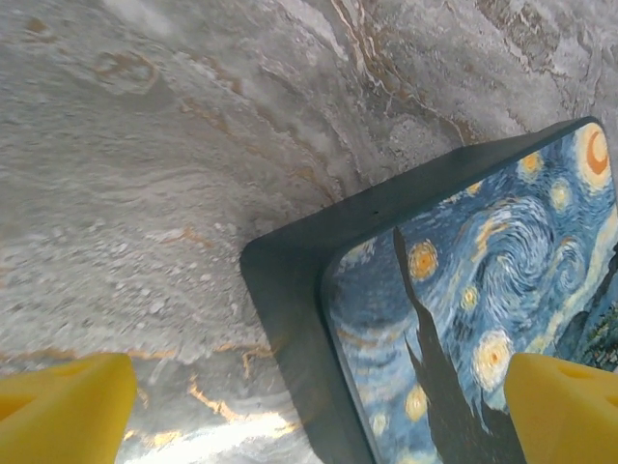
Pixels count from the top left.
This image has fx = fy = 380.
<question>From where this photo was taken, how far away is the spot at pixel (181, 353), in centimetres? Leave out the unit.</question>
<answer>16.0</answer>
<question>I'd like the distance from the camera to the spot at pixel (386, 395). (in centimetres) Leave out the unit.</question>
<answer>11.8</answer>
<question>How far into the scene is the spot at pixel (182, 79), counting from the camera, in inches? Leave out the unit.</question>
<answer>6.2</answer>
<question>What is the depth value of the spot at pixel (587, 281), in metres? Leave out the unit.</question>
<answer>0.176</answer>
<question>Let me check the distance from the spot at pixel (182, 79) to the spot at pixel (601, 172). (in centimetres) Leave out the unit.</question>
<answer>19.6</answer>
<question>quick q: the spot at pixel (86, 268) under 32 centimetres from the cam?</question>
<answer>Yes.</answer>
